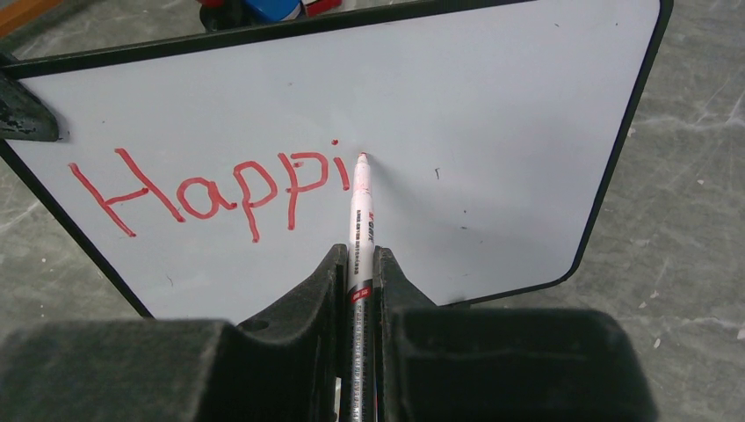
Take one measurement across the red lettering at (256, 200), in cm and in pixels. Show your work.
True size ~ 1.9 cm
Opposite edges: (242, 204), (276, 195)
Apparent size = sqrt((276 - 242)**2 + (204 - 195)**2) = 35 px
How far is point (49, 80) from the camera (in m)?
0.148
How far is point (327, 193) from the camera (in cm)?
20.5
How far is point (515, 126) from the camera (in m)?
0.197
